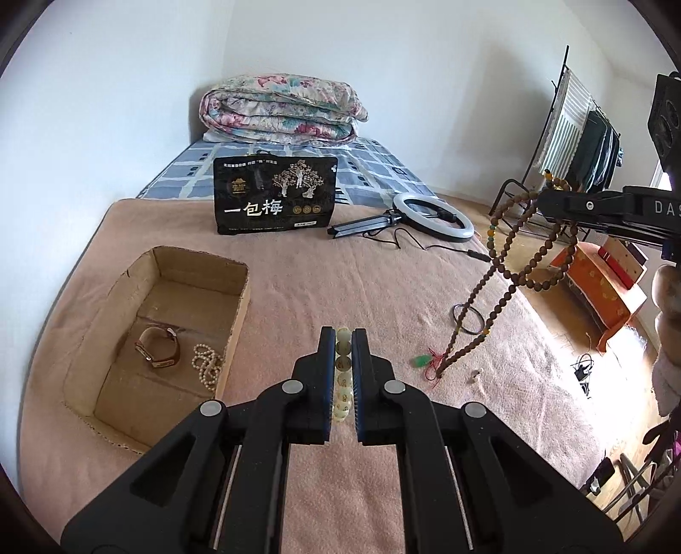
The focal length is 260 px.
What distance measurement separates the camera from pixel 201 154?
0.836m

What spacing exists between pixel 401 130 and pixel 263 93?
3.412 feet

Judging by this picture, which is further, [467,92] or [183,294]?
[467,92]

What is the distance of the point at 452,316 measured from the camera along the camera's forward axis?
1.399ft

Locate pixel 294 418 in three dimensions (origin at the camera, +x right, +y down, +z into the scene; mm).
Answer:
(-14, 44, 68)

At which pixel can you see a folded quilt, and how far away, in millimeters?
(281,109), 955 millimeters

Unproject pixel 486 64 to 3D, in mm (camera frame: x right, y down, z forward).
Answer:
(1071, -1499, 1267)

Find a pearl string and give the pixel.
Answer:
(207, 367)

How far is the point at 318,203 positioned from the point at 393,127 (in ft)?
4.541

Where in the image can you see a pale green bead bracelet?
(343, 375)

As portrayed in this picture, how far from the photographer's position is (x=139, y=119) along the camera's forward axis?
46.6 centimetres

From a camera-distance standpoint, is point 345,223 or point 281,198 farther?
point 345,223

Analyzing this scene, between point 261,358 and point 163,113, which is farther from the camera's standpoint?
point 163,113

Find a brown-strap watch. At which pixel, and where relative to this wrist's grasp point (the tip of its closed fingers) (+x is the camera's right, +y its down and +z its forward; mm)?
(156, 350), offset (-228, 66, 125)

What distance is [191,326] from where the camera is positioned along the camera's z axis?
0.971 feet

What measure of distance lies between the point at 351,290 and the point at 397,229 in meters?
0.250

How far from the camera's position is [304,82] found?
2.953 feet

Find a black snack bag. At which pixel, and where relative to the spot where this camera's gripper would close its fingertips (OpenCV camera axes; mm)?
(275, 195), offset (-124, -172, 340)

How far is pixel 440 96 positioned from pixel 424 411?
1.949 m

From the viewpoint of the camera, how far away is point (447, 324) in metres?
0.409

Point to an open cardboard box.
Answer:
(238, 294)

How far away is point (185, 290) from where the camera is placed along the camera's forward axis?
336 mm

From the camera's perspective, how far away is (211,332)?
299 millimetres
